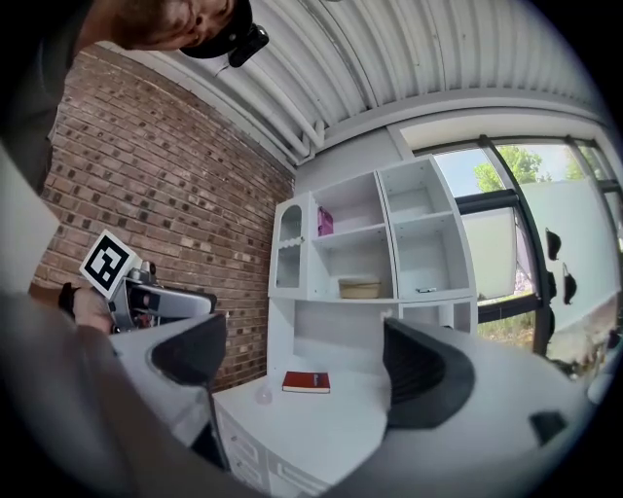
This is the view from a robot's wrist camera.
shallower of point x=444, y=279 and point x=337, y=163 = point x=444, y=279
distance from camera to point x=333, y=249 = 37.5 inches
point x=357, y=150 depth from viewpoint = 46.7 inches
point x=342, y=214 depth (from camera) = 39.6 inches
